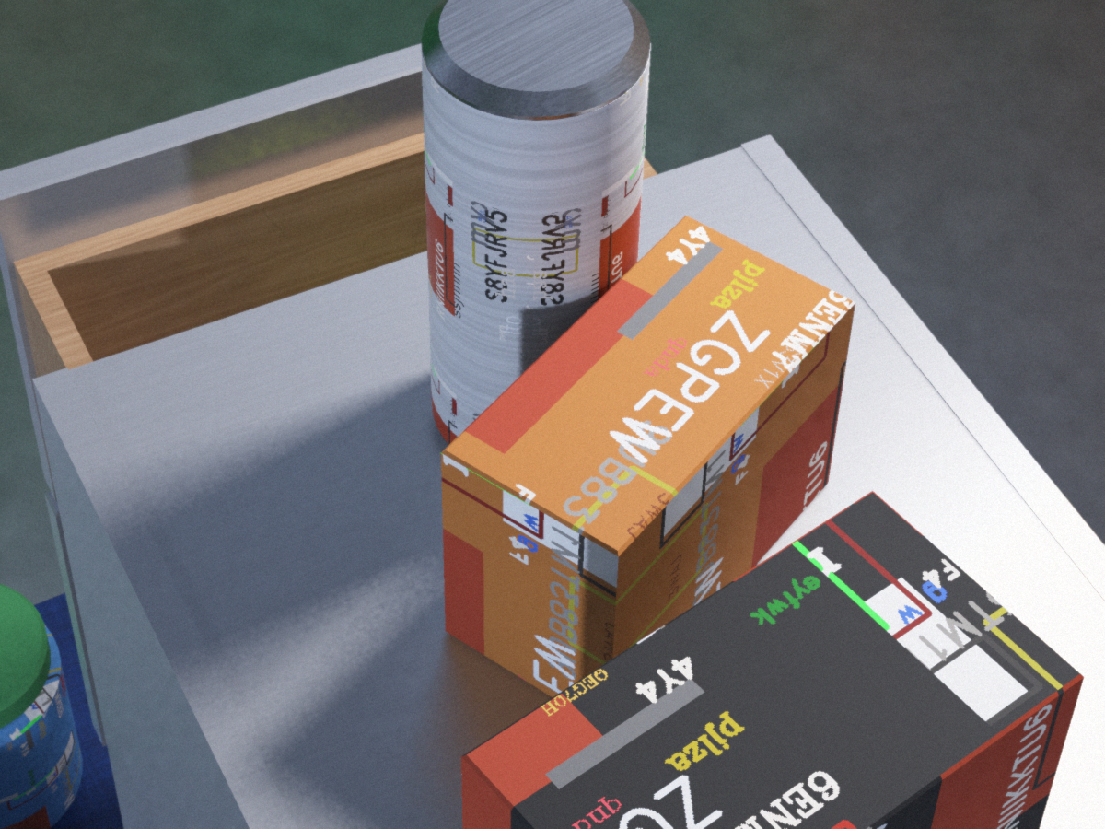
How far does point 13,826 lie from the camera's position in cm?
111.8

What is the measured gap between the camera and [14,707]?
3.509 feet

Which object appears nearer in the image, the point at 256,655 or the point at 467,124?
the point at 467,124

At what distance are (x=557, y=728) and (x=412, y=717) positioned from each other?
101mm

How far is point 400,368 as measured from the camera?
69.2 cm

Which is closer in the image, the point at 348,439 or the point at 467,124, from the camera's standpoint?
the point at 467,124

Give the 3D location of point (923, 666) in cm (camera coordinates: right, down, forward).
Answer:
(7.8, 5.3, 53.3)

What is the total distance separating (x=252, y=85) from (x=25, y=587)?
29.10 inches

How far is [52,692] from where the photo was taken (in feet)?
3.58

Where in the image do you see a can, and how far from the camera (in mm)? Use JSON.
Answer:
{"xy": [525, 181], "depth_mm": 582}

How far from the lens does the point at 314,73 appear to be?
288.4 centimetres

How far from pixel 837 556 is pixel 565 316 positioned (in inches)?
4.07

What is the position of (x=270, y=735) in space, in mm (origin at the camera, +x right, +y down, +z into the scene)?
(-68, 78, 611)

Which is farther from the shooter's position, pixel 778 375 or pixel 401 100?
pixel 401 100

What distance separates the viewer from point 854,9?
9.762 ft

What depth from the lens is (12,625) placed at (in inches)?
42.98

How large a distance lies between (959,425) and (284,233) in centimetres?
23.9

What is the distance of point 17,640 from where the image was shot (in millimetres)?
1086
